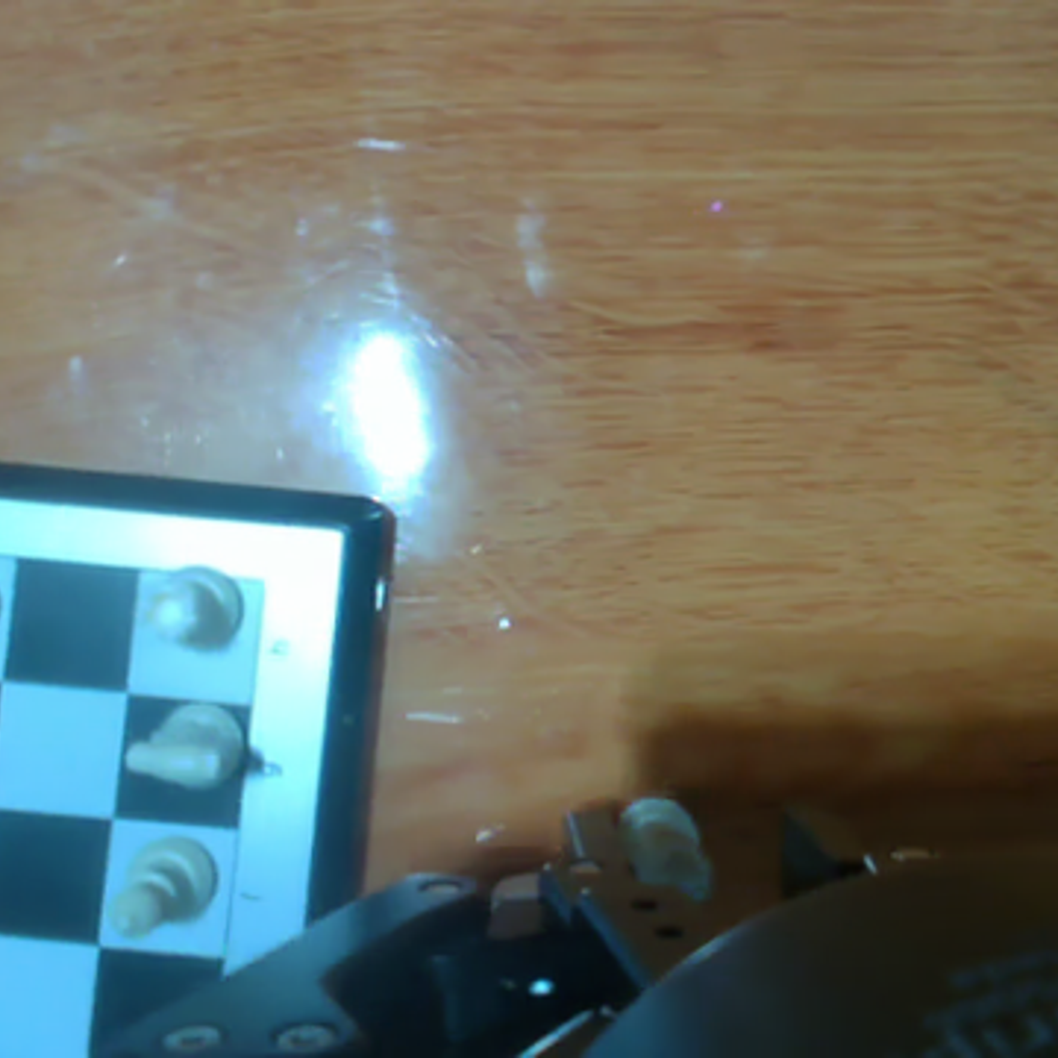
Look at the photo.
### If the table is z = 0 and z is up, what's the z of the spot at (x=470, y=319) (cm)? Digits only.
0.0

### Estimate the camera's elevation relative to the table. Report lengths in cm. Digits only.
25.4

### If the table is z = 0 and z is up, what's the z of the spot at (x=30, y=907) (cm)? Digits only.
1.5

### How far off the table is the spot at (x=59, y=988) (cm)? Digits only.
1.5

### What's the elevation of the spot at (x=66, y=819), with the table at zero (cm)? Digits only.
1.5

